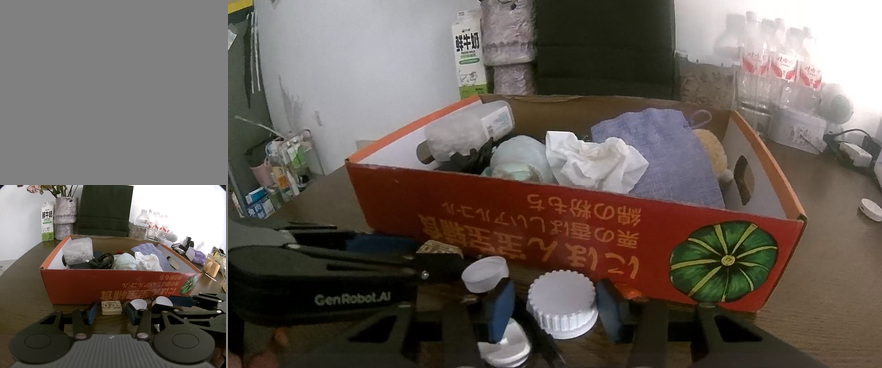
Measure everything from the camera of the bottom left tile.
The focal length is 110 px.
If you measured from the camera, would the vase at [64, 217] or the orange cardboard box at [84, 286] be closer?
The orange cardboard box.
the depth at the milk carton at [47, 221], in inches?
Its depth is about 17.2 in.
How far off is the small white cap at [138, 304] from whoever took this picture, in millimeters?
Approximately 173 mm.
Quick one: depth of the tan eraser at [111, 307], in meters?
About 0.162 m.
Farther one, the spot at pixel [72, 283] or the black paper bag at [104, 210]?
The black paper bag at [104, 210] is the farther one.
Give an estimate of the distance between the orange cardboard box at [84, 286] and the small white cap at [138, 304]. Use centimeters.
9.4 cm or so.
